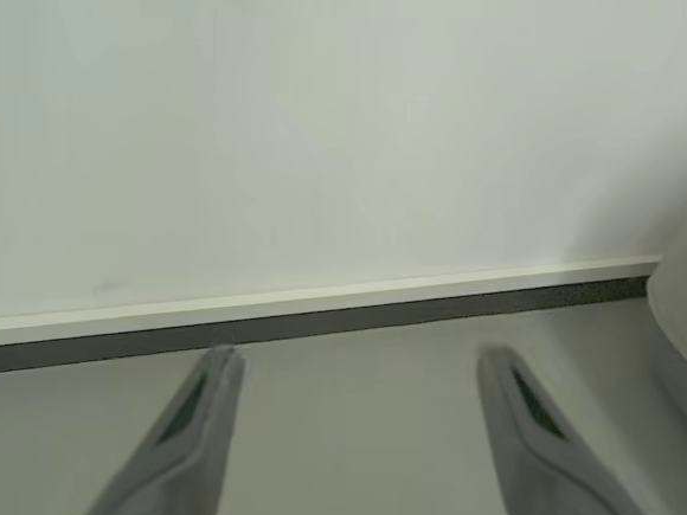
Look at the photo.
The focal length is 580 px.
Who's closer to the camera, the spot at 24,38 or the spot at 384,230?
The spot at 24,38

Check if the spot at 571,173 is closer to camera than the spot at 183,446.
Nope

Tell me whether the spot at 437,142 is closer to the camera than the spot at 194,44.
Nope

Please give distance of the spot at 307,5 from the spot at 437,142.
178 mm

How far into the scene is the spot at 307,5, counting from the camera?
457 mm

